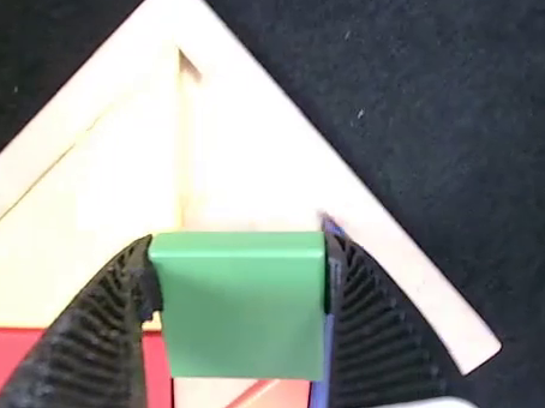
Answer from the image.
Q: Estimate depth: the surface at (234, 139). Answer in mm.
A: The surface at (234, 139) is at a depth of 132 millimetres.
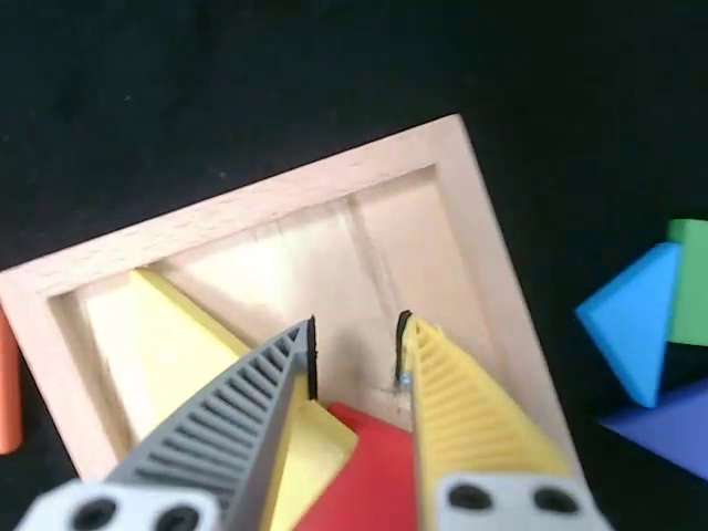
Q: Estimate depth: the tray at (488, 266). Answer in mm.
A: The tray at (488, 266) is at a depth of 139 millimetres.
